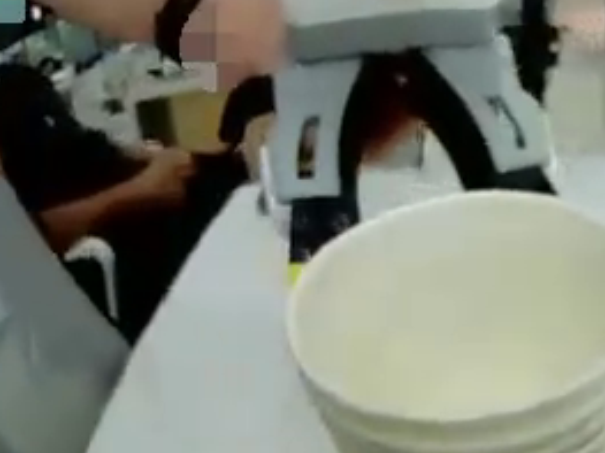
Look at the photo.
What's the z-distance of point (461,37) from the camera?
Answer:
163 millimetres.
In this picture, how far from the camera is point (412,451)?
Answer:
71 millimetres.
Say the depth of point (320,189).
Answer:
157 millimetres.
Compute the depth of point (212,267) in camera coordinates.
Answer:
439 millimetres.
What is the depth value of point (316,5)?
Answer:
155 millimetres.
